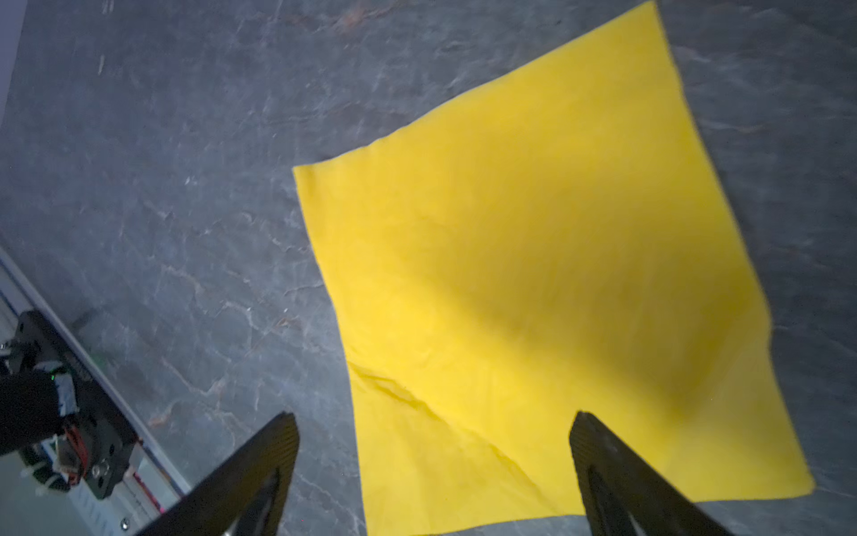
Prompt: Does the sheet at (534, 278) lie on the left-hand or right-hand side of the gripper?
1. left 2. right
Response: 2. right

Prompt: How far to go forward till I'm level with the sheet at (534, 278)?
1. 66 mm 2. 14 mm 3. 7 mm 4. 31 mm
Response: 1. 66 mm

